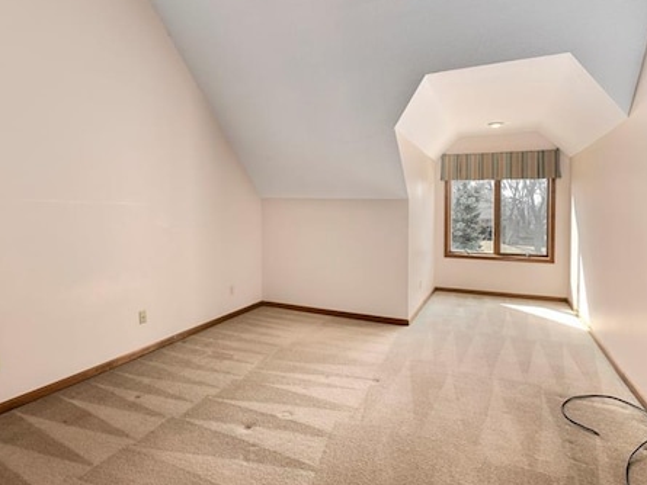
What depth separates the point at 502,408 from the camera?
244 cm

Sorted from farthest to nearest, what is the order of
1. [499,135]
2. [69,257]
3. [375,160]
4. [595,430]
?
[499,135] > [375,160] > [69,257] > [595,430]

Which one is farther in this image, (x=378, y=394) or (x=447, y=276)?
(x=447, y=276)

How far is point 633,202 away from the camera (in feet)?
8.42

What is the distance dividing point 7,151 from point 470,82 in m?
3.38

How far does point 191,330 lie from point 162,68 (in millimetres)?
2494

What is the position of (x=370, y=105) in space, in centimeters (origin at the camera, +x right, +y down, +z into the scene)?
(41, -121, 315)

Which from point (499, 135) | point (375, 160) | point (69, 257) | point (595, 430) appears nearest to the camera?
point (595, 430)

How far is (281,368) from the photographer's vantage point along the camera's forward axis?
3.05 metres

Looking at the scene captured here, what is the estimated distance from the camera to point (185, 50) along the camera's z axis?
3283mm

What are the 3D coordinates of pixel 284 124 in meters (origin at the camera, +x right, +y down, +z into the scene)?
(-0.39, -1.20, 3.64)

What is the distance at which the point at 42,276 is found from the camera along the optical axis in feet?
8.19

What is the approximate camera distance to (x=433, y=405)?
2.48 m

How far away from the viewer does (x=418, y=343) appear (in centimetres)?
361

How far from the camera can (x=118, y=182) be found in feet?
9.64

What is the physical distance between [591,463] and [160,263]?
130 inches

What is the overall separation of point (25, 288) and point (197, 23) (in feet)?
7.78

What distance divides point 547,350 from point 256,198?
3.59 m

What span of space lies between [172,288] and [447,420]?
102 inches

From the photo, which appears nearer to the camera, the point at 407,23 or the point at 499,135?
the point at 407,23

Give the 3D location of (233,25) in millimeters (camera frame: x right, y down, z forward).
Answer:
(-728, -1766, 2873)

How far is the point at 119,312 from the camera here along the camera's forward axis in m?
3.05

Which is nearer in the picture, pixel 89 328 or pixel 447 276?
pixel 89 328
